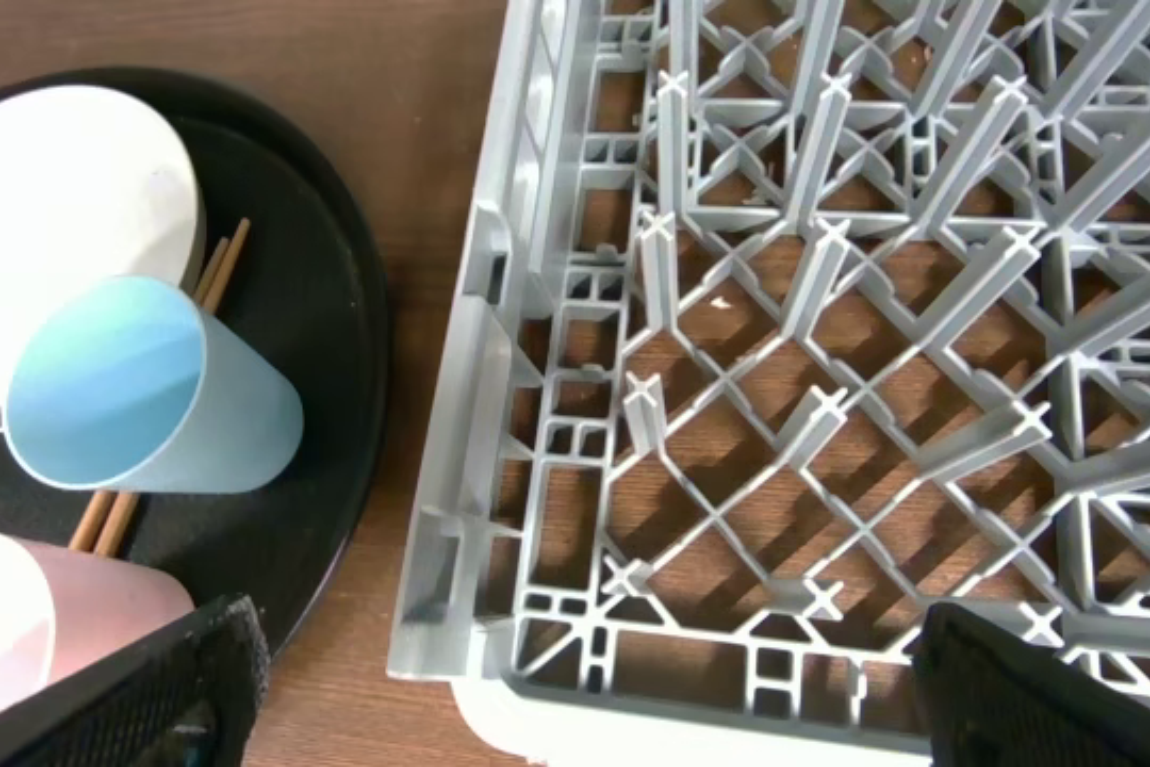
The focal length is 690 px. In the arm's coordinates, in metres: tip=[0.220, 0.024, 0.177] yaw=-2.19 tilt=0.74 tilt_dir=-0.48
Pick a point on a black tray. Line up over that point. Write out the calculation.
Black tray: at (254, 544)
Where the gripper would land: (646, 613)
Gap right in the picture ≈ -0.170 m
Gap up in the picture ≈ 0.025 m
Picture right, in the arm's axes = (cos(yaw), sin(yaw)) = (cos(-2.19), sin(-2.19)) = (-0.580, -0.814)
Picture up, in the arm's axes = (-sin(yaw), cos(yaw)) = (0.814, -0.580)
Move = gap right × picture right + gap up × picture up = -0.170 × (-0.580, -0.814) + 0.025 × (0.814, -0.580) = (0.119, 0.124) m
Goal = tip + move = (0.220, 0.024) + (0.119, 0.124) = (0.339, 0.148) m
Distance to move = √(0.119² + 0.124²) = 0.172 m
Lined up before moving (within 0.02 m)? 0.172 ≥ 0.02, so no
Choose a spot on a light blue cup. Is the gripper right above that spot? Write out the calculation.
Light blue cup: at (154, 408)
Where the gripper would land: (646, 613)
Gap right in the picture ≈ -0.201 m
Gap up in the picture ≈ 0.078 m
Picture right, in the arm's axes = (cos(yaw), sin(yaw)) = (cos(-2.19), sin(-2.19)) = (-0.580, -0.814)
Picture up, in the arm's axes = (-sin(yaw), cos(yaw)) = (0.814, -0.580)
Move = gap right × picture right + gap up × picture up = -0.201 × (-0.580, -0.814) + 0.078 × (0.814, -0.580) = (0.180, 0.118) m
Goal = tip + move = (0.220, 0.024) + (0.180, 0.118) = (0.400, 0.142) m
Distance to move = √(0.180² + 0.118²) = 0.215 m
Lined up (within 0.02 m)? 0.215 ≥ 0.02, so no
